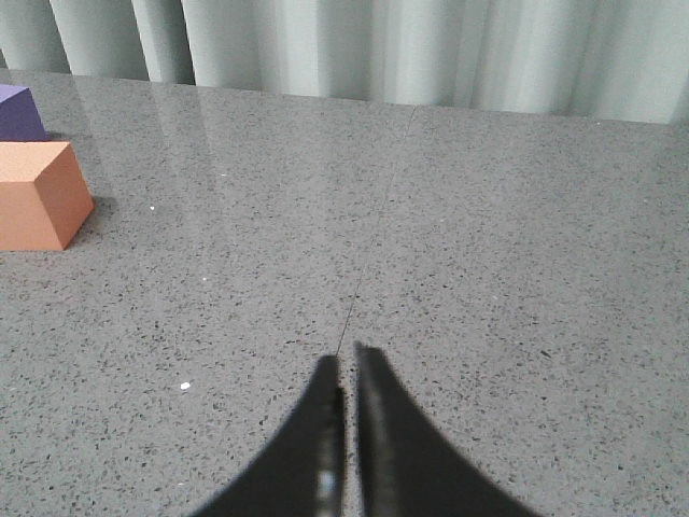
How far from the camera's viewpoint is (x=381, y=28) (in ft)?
2.021

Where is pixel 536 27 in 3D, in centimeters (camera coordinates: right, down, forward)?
(20.5, -22.9, 56.0)

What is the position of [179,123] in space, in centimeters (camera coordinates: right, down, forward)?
(-17.7, -13.4, 58.4)

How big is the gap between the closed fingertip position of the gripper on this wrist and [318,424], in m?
0.034

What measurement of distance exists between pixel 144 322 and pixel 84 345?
1.45 inches

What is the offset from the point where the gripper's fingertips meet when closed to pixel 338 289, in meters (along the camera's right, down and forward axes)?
(-0.005, -0.002, 0.252)

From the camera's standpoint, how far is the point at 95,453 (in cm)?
27.3

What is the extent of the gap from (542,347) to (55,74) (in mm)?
679

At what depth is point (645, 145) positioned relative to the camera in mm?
536

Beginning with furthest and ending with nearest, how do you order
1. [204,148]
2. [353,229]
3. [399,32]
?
[399,32] → [204,148] → [353,229]

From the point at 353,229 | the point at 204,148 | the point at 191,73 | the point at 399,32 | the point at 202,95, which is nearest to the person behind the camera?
the point at 353,229

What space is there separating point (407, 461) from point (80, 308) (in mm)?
338

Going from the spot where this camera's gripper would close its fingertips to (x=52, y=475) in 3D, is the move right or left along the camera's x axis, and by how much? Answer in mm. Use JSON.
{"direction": "left", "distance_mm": 145}

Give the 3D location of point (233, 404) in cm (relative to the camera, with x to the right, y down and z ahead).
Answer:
(-6.0, 8.8, 29.5)

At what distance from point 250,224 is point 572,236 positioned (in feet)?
0.837

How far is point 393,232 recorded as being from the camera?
42.2 centimetres

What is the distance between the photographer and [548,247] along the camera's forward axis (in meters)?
0.407

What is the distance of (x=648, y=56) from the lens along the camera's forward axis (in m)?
0.560

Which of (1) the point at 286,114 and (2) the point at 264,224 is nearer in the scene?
(2) the point at 264,224

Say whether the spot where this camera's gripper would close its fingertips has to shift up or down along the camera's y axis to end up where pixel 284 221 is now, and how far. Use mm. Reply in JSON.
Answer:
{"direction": "up", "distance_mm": 52}

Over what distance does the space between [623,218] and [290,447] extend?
0.434 meters

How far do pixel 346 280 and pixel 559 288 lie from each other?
5.81 inches

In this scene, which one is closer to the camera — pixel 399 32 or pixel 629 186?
pixel 629 186

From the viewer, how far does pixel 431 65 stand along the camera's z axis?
0.599 meters

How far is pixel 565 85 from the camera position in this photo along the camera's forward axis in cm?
59.9

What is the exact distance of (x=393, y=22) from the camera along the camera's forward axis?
1.963 feet

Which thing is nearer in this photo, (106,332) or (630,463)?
(630,463)
